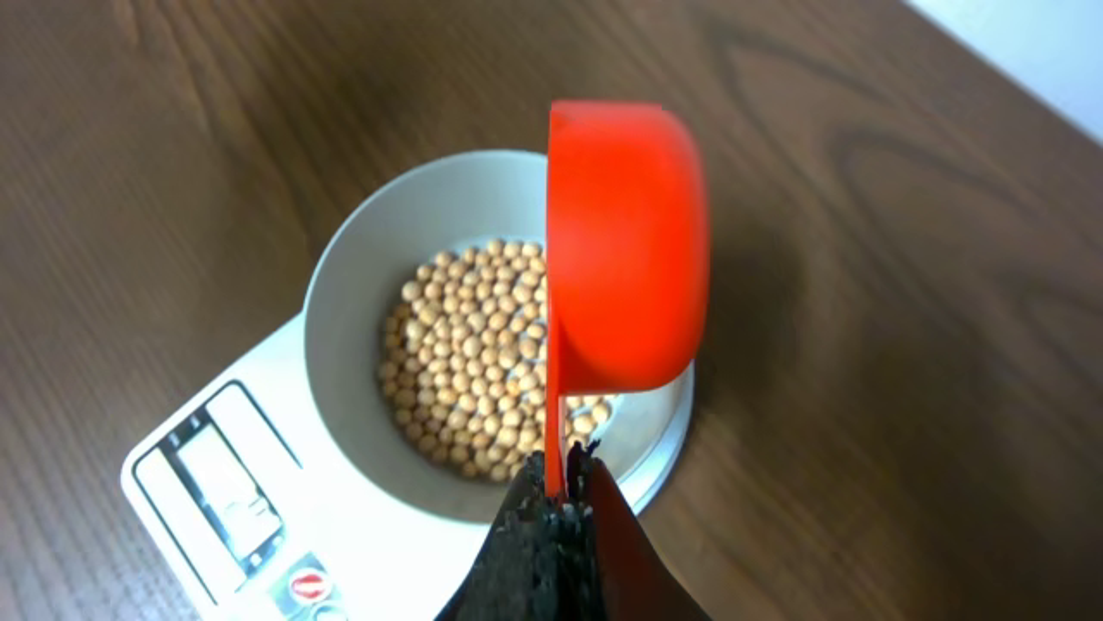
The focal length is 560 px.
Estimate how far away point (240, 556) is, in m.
0.212
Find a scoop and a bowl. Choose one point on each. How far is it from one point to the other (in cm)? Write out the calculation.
Scoop: at (626, 183), depth ≈ 9.6 cm
Bowl: at (466, 200), depth ≈ 20.3 cm
Gap in the image plane ≈ 4.6 cm
Depth gap = 20.3 - 9.6 = 10.7 cm
Straight-line distance = sqrt(gap in the image plane^2 + depth gap^2) = sqrt(4.6^2 + 10.7^2) = 11.6 cm
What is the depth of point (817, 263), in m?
0.276
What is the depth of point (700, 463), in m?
0.245
